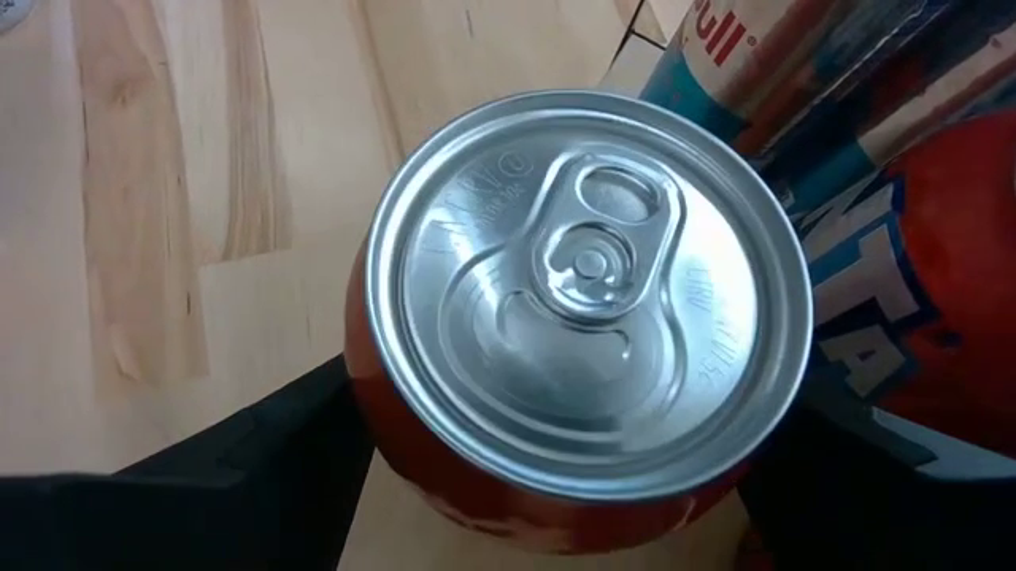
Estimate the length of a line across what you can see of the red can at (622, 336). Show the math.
Physical span ≈ 6.2 cm
Edge pixels: (361, 249), (793, 393)
Span in the image = √((793 − 361)² + (393 − 249)²) = 455 px
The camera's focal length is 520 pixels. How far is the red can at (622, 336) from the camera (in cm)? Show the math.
Depth = focal length × physical span / span in the image = 520 × 6.2 / 455 = 7.1 cm
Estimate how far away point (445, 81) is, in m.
0.271
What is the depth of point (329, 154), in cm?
24.9
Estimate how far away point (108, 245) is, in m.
0.222
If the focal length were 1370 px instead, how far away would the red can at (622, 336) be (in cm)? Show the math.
Depth = focal length × physical span / span in the image = 1370 × 6.2 / 455 = 18.7 cm
